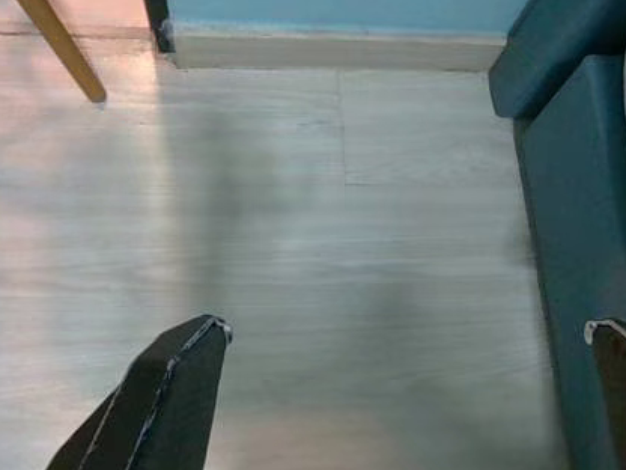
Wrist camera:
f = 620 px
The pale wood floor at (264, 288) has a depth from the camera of 76.3 cm.
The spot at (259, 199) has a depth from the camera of 79.9 cm.
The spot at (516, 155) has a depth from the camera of 85.5 cm.
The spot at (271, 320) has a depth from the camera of 75.0 cm.
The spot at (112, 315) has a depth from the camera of 73.6 cm.
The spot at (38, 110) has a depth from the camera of 81.0 cm.
